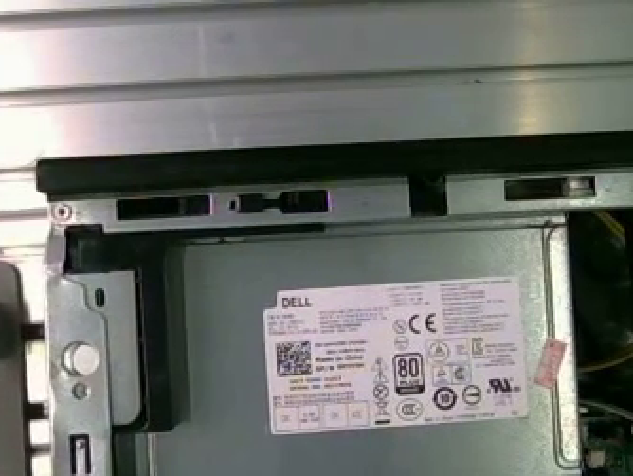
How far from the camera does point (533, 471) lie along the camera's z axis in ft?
0.739

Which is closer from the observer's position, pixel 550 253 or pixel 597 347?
pixel 550 253

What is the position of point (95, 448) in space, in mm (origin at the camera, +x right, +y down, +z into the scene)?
(-62, 59, 203)

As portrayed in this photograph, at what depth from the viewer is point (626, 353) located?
0.327m

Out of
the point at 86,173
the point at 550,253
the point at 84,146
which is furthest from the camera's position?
the point at 84,146

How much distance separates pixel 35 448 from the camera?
366mm

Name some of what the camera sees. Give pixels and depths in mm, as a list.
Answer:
- power supply (362, 382): 223 mm

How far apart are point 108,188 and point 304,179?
2.18 inches

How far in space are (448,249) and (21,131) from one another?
0.821 ft

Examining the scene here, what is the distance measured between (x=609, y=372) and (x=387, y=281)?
20.6 centimetres

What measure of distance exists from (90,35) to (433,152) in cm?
23.9

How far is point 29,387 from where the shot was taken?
14.49 inches

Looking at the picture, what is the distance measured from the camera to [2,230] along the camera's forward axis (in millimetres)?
375

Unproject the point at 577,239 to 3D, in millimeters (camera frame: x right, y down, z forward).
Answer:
(131, 1, 387)

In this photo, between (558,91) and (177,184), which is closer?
(177,184)

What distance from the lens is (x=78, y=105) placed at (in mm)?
383

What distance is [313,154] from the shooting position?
21.7 centimetres

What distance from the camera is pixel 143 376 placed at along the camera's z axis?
20.9cm
